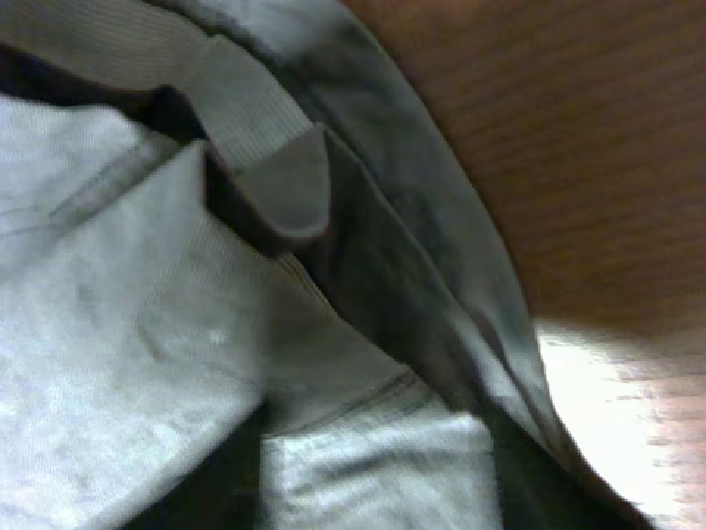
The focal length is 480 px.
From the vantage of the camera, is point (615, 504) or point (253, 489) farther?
point (615, 504)

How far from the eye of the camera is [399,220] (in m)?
0.11

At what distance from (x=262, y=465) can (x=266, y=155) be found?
7.3 cm

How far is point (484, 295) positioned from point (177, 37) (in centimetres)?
9.7

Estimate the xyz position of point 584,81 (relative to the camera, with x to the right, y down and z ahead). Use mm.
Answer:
(49, -39, 98)

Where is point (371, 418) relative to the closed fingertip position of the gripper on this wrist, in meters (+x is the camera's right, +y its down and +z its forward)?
(0.001, 0.003, 0.021)

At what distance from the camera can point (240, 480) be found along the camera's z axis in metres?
0.07

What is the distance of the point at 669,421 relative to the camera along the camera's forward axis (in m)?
0.11

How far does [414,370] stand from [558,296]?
0.125ft

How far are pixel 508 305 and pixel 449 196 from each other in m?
0.03

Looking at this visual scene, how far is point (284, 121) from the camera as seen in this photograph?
0.389ft

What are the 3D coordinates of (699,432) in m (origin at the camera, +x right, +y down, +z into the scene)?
(0.079, 0.038, 0.104)

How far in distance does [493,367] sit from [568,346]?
19 mm

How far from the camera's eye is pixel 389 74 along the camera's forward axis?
0.11 metres

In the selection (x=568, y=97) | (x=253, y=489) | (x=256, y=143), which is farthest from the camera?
(x=256, y=143)

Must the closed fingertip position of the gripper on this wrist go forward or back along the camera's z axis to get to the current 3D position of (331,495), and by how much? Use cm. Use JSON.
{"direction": "forward", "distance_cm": 2.9}

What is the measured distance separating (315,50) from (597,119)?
2.62 inches

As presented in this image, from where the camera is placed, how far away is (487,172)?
11.0 centimetres

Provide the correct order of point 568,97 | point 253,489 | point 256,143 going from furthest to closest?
point 256,143 → point 568,97 → point 253,489

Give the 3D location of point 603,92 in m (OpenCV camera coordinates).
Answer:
(0.053, -0.036, 0.097)

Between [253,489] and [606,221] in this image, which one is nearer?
[253,489]

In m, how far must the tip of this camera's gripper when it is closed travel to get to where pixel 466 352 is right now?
0.03

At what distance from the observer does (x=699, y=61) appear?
0.09m

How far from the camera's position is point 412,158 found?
11.1 cm

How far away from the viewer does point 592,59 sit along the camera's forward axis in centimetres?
9.7

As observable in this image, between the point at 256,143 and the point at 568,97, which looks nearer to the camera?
the point at 568,97

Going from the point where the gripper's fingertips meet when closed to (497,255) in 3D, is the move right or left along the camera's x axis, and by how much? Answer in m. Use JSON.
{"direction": "right", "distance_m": 0.030}
